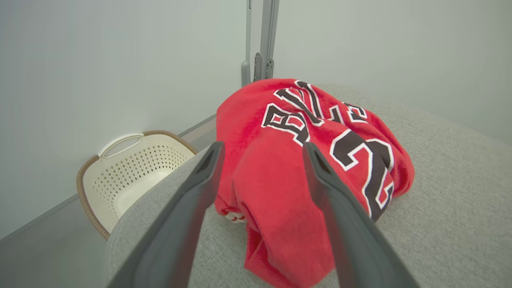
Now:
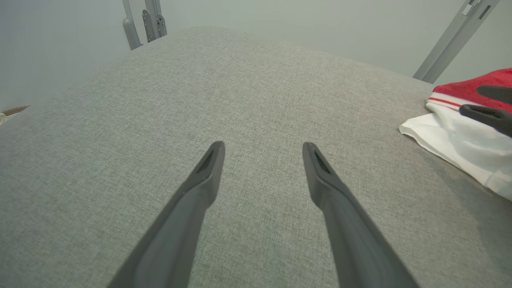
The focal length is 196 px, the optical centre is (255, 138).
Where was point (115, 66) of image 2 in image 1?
hidden
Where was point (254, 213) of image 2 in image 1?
out of view
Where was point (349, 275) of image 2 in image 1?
on the gripper
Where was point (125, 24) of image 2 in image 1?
[243, 66]
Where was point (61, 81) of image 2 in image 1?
[186, 112]
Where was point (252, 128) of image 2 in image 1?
[443, 264]
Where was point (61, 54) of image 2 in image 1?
[192, 90]
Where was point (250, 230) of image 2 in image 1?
out of view
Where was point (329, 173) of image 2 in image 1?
on the gripper
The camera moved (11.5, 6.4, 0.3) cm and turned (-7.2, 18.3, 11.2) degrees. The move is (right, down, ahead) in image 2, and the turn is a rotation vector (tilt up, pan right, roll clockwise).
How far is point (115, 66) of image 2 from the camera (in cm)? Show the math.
Same point in image 1: hidden, so can't triangulate
Depth by eye ≈ 26.4 cm
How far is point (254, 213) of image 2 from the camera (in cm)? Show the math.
Same point in image 1: out of view, so can't triangulate
Depth by eye ≈ 14.7 cm
